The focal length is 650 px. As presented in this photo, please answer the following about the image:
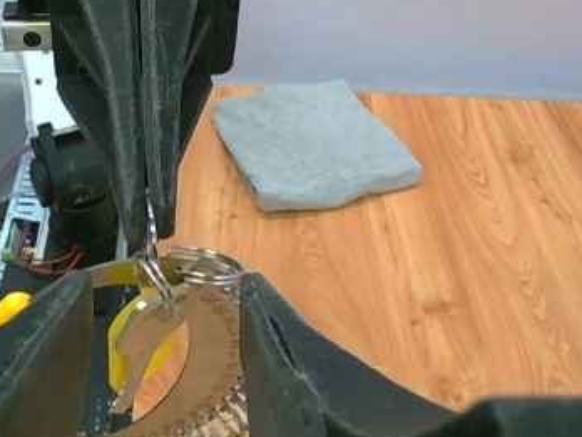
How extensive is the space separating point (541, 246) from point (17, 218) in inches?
21.58

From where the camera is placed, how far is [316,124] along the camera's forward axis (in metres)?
0.772

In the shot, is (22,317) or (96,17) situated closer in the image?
(22,317)

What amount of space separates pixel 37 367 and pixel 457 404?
1.803 ft

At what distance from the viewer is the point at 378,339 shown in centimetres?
62.1

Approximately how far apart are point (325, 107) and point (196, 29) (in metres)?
0.629

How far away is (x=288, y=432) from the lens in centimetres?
7.8

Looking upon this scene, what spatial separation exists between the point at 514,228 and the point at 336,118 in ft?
0.752

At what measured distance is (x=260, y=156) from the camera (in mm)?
723

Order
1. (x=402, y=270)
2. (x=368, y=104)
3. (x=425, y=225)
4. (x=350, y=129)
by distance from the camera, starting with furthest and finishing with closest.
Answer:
1. (x=368, y=104)
2. (x=350, y=129)
3. (x=425, y=225)
4. (x=402, y=270)

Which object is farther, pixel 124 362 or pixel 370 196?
pixel 370 196

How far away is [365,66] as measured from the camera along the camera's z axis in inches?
35.49

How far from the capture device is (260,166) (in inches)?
27.94

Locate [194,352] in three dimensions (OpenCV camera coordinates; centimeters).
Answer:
(-2.7, 3.7, 18.0)

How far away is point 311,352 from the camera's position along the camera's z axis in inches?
3.85

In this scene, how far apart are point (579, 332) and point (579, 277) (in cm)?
6.8

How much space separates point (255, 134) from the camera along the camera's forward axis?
2.454ft

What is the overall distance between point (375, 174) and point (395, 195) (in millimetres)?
36

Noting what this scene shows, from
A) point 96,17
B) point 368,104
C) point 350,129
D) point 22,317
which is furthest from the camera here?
point 368,104

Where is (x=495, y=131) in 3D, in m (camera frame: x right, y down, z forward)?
(0.248, -0.108, 0.842)

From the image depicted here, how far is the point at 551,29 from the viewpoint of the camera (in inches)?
34.82

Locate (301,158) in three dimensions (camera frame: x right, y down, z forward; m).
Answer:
(0.010, -0.067, 0.728)
